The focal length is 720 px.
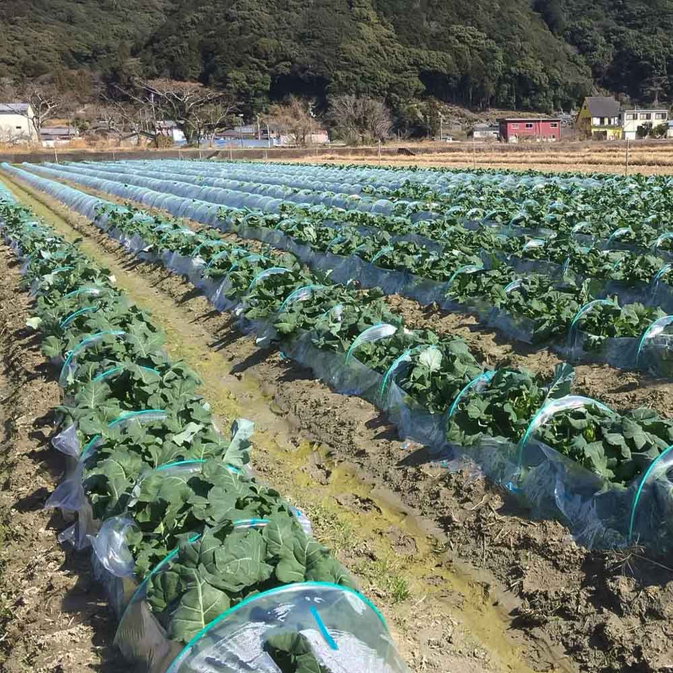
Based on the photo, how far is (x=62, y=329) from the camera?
8.66 m

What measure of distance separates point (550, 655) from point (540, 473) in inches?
51.9

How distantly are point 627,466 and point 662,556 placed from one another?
0.61 metres

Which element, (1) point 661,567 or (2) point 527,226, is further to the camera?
(2) point 527,226

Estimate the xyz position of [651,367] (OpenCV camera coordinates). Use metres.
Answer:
(3.21, 0.32, 7.31)

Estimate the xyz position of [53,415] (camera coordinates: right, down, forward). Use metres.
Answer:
(-2.88, 0.80, 7.30)

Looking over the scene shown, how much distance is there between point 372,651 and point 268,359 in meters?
5.78

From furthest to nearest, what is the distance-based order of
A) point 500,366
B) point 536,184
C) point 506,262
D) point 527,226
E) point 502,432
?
point 536,184, point 527,226, point 506,262, point 500,366, point 502,432

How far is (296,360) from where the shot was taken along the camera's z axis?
8.65 meters

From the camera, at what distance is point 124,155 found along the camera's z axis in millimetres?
57250

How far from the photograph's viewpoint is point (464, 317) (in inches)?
382

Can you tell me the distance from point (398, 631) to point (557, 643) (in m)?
0.94

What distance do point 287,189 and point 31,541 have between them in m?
20.1

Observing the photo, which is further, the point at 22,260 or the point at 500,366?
the point at 22,260

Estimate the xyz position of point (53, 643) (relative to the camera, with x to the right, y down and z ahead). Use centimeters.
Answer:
(-167, 181, 423)

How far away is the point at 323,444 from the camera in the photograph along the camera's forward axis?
6.93m

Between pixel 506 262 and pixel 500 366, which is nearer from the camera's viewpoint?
pixel 500 366

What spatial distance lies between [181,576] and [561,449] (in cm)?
284

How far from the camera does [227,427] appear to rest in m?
7.47

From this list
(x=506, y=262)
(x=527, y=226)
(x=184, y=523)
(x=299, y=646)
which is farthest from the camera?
(x=527, y=226)

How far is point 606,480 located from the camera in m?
4.75

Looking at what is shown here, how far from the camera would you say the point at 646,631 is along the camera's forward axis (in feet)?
13.4

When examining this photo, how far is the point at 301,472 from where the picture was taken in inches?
256
